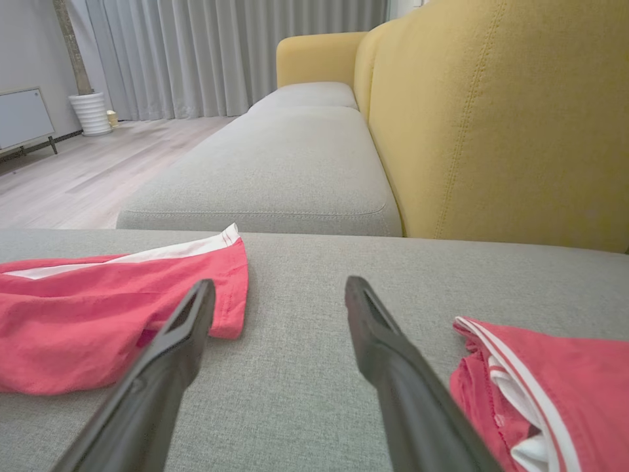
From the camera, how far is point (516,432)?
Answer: 172 millimeters
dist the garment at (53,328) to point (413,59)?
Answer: 751 millimeters
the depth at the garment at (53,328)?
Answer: 210 millimeters
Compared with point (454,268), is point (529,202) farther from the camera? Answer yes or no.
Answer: yes
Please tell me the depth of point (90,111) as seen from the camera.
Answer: 2920 millimeters
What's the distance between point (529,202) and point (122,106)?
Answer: 4351 millimeters
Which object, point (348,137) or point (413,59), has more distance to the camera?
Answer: point (348,137)
